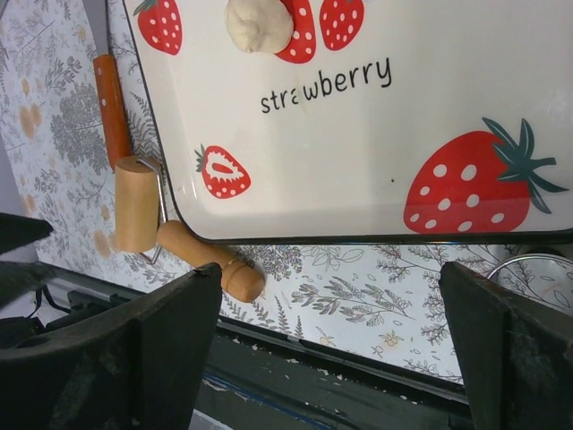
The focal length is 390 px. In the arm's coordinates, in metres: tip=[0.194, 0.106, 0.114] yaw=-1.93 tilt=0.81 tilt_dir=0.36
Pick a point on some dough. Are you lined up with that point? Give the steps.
Dough: at (259, 20)
Spot straight below the gripper: (435, 204)
Offset right in the image ≈ -0.111 m
Offset up in the image ≈ 0.110 m
Image right, in the arm's axes = (cos(yaw), sin(yaw)) = (cos(-1.93), sin(-1.93)) = (-0.352, -0.936)
Image up, in the arm's axes = (-sin(yaw), cos(yaw)) = (0.936, -0.352)
Move = offset right × image right + offset up × image up = -0.111 × (-0.352, -0.936) + 0.110 × (0.936, -0.352) = (0.142, 0.065) m
New position = tip + move = (0.194, 0.106) + (0.142, 0.065) = (0.336, 0.171) m
Length of the move = √(0.142² + 0.065²) = 0.156 m
Lined up (within 0.02 m)? 0.156 ≥ 0.02, so no
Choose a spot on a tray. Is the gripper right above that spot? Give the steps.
Tray: at (462, 121)
Spot straight below the gripper: (435, 204)
Offset right in the image ≈ 0.012 m
Offset up in the image ≈ 0.050 m
Image right, in the arm's axes = (cos(yaw), sin(yaw)) = (cos(-1.93), sin(-1.93)) = (-0.352, -0.936)
Image up, in the arm's axes = (-sin(yaw), cos(yaw)) = (0.936, -0.352)
Move = offset right × image right + offset up × image up = 0.012 × (-0.352, -0.936) + 0.050 × (0.936, -0.352) = (0.043, -0.029) m
New position = tip + move = (0.194, 0.106) + (0.043, -0.029) = (0.237, 0.077) m
Length of the move = √(0.043² + (-0.029)²) = 0.052 m
Lined up (within 0.02 m)? 0.052 ≥ 0.02, so no
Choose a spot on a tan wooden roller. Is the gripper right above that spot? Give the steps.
Tan wooden roller: at (243, 282)
Spot straight below the gripper: (435, 204)
Offset right in the image ≈ -0.152 m
Offset up in the image ≈ -0.084 m
Image right, in the arm's axes = (cos(yaw), sin(yaw)) = (cos(-1.93), sin(-1.93)) = (-0.352, -0.936)
Image up, in the arm's axes = (-sin(yaw), cos(yaw)) = (0.936, -0.352)
Move = offset right × image right + offset up × image up = -0.152 × (-0.352, -0.936) + (-0.084) × (0.936, -0.352) = (-0.025, 0.172) m
New position = tip + move = (0.194, 0.106) + (-0.025, 0.172) = (0.169, 0.278) m
Length of the move = √((-0.025)² + 0.172²) = 0.174 m
Lined up (within 0.02 m)? 0.174 ≥ 0.02, so no
